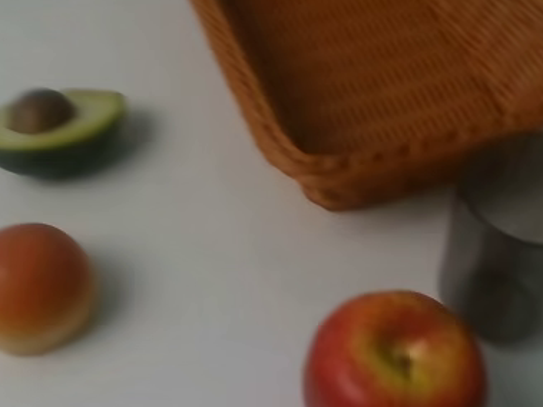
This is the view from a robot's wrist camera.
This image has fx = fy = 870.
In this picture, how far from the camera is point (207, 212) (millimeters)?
511
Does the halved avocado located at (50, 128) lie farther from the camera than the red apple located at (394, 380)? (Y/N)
Y
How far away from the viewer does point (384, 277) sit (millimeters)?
482
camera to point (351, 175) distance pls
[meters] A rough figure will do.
0.44
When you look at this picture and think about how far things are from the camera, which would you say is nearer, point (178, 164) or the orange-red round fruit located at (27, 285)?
orange-red round fruit located at (27, 285)
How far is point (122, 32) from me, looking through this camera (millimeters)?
622
